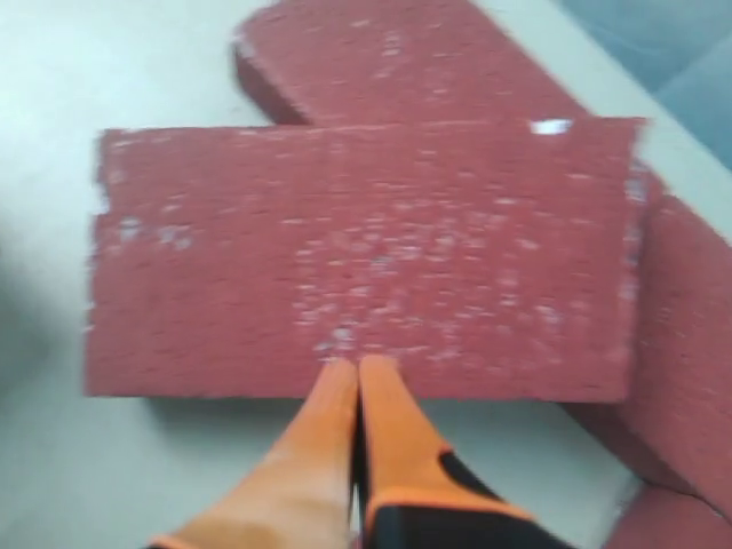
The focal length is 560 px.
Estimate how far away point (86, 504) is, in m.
0.28
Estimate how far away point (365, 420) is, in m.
0.09
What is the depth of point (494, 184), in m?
0.23
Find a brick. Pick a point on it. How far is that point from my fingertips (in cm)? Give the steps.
Where the fingertips would meet: pixel (362, 399), depth ~ 12.0 cm
Brick: pixel (263, 252), depth ~ 23.8 cm
Ahead = object depth - fingertip depth = 23.8 - 12.0 = 11.8 cm
Right of the fingertips ~ -4.2 cm
Down from the fingertips ~ -3.1 cm
Distance = sqrt(ahead**2 + right**2 + down**2) = sqrt(11.8**2 + (-4.2)**2 + (-3.1)**2) = 12.9 cm
